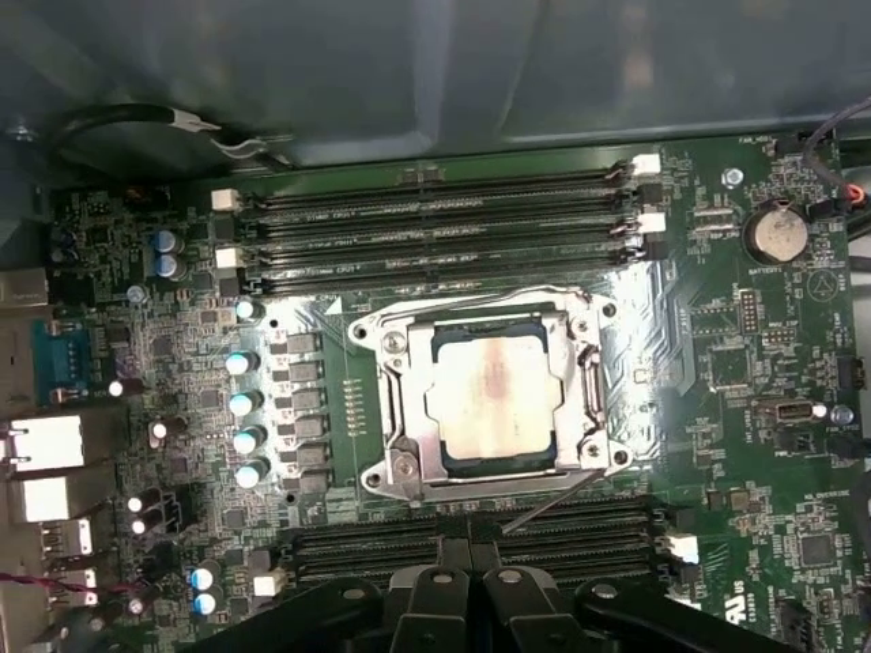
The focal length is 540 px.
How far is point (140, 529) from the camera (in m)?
0.19
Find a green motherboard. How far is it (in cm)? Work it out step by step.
Position in the image: (705, 245)
Opposite edges: (128, 405), (858, 392)
Size in the image = sqrt((858 - 128)^2 + (405 - 392)^2) = 730 px
Physical size ≈ 28.4 cm
Distance = focal length * physical size / size in the image = 540 * 28.4 / 730 = 21.0 cm
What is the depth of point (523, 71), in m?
0.15
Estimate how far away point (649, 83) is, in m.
0.16
